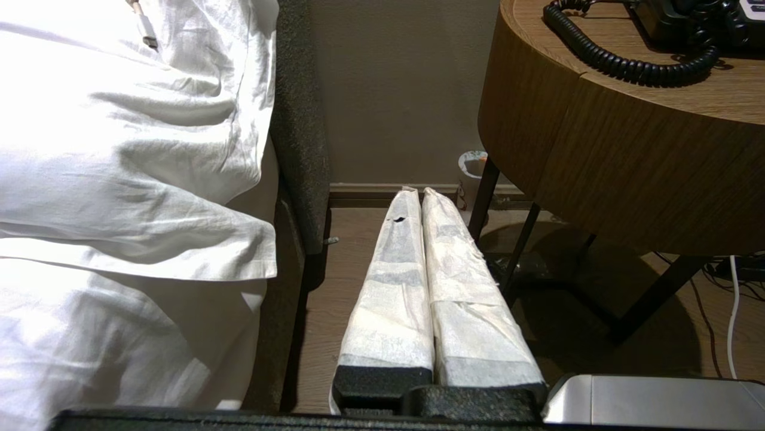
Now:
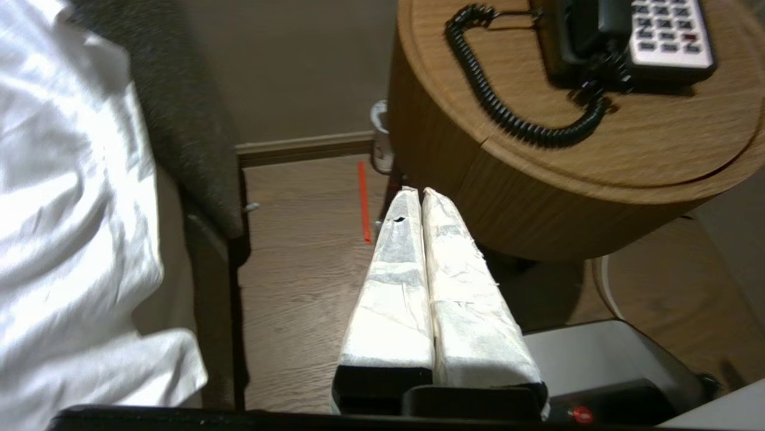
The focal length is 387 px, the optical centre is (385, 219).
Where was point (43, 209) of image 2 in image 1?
[192, 80]
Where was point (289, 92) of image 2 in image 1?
[385, 134]
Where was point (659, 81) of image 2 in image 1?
out of view
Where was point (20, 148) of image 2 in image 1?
[189, 42]
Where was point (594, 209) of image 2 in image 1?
[712, 140]
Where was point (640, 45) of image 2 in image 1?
[753, 8]
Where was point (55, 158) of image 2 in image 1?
[208, 62]
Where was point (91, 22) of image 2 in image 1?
out of view
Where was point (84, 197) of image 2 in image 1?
[219, 97]
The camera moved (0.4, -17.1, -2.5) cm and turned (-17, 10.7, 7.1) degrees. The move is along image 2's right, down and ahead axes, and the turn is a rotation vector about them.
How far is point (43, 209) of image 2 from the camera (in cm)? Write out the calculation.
In image 1: (192, 80)
Lens distortion: small
Corrected for the turn = (192, 80) rotated by (17, -10.7, -7.1) degrees = (13, -63)
Disparity in y = -63 - 209 = -272 px
Pixels from centre = -63 - 219 = -282 px
Depth = (focal length * move down - pixels from centre * move ahead) / disparity = (387 * (-17.1) - (-282) * (-2.5)) / (-272) = (-6617.7 - 705) / (-272) = -7322.7 / (-272) = 26.9 cm
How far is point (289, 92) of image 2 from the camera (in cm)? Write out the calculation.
In image 1: (385, 134)
Lens distortion: small
Corrected for the turn = (385, 134) rotated by (17, -10.7, -7.1) degrees = (287, 3)
Disparity in y = 3 - 92 = -89 px
Pixels from centre = 3 - 219 = -216 px
Depth = (focal length * move down - pixels from centre * move ahead) / disparity = (387 * (-17.1) - (-216) * (-2.5)) / (-89) = (-6617.7 - 540) / (-89) = -7157.7 / (-89) = 80.4 cm
